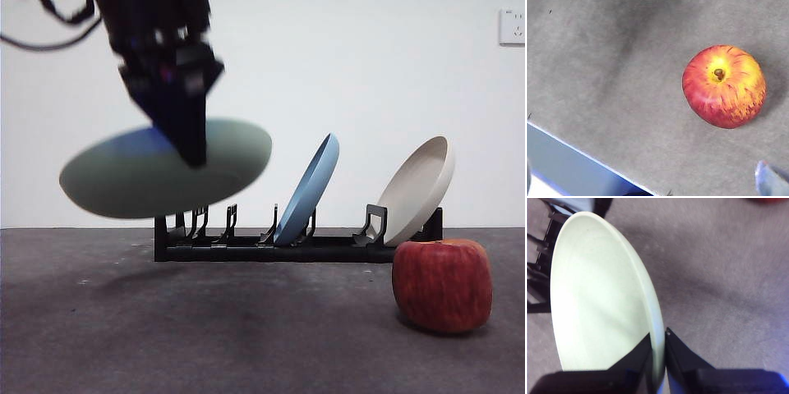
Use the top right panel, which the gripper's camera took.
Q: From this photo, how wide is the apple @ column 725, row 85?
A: About 6.6 centimeters
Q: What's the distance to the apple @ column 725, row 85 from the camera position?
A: About 27.2 centimeters
